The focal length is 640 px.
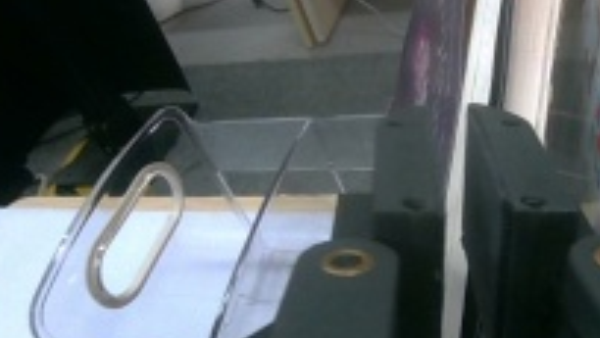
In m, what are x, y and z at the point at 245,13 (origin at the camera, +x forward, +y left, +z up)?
(2.083, 0.172, 0.506)

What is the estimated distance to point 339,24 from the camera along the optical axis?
184.7 cm

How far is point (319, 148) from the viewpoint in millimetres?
358

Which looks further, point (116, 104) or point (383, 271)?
point (116, 104)

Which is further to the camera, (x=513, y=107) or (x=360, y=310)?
(x=513, y=107)

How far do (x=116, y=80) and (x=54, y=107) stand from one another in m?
0.21

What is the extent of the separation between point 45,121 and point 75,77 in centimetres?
21.4

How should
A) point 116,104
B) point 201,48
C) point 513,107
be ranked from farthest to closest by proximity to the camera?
point 201,48, point 116,104, point 513,107

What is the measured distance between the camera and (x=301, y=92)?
168.0 cm

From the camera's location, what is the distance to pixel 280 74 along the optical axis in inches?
69.70

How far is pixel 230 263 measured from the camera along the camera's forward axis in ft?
1.55

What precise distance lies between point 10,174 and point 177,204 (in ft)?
4.62

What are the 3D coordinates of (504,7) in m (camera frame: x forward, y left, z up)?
(0.162, -0.054, 0.043)

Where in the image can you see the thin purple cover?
(445, 10)

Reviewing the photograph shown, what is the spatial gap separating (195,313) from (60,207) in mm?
209

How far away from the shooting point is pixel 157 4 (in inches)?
91.87

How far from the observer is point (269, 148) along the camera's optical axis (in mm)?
365

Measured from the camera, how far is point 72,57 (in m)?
1.54

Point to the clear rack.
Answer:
[151, 236]
